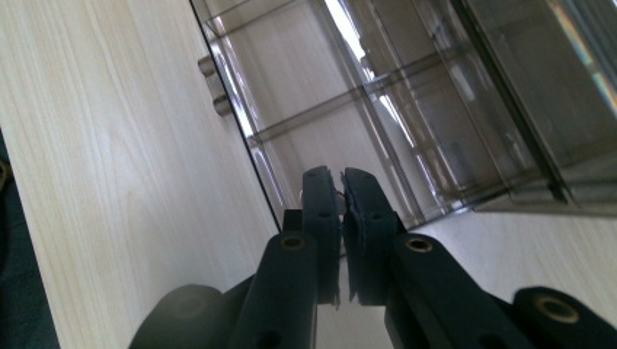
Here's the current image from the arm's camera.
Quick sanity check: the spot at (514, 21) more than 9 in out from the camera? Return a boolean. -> false
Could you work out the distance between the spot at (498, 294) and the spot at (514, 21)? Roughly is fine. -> 5 in
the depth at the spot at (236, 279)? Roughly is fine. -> 7 in
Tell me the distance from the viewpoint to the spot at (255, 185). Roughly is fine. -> 7 in
